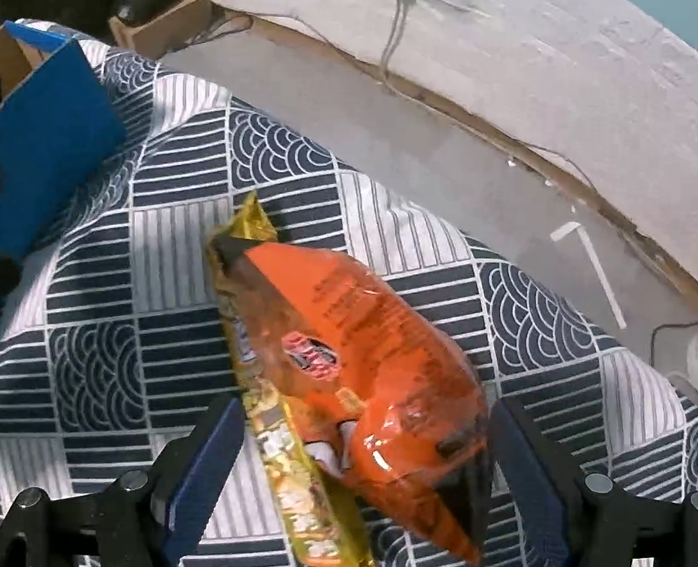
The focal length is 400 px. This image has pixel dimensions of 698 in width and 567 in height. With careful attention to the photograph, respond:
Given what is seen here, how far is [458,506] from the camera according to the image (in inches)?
4.98

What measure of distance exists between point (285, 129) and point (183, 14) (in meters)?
0.869

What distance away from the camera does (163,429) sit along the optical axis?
0.707 feet

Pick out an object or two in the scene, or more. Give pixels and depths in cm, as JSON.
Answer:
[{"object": "patterned tablecloth", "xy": [126, 347], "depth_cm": 22.5}, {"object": "long yellow pack", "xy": [293, 463], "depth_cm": 18.5}, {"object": "orange bag", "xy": [370, 373], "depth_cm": 14.9}]

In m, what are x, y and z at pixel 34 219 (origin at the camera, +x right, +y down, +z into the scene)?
(-0.252, -0.054, 0.242)

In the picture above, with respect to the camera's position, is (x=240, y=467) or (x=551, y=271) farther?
(x=551, y=271)

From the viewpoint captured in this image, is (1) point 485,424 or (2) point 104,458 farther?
(2) point 104,458

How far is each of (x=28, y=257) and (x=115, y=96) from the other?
169 millimetres

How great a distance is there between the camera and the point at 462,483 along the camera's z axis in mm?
131

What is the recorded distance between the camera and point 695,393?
1.848 ft

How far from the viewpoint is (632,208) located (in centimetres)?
61.5

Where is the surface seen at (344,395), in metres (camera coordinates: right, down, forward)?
(-0.002, 0.043, 0.150)

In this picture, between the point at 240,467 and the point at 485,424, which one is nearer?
the point at 485,424

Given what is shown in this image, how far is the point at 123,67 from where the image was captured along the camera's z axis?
0.306 metres

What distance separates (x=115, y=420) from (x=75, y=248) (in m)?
0.121

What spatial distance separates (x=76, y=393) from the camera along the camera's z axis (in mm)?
211

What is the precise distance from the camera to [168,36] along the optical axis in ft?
2.634

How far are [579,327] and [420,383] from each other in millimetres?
142
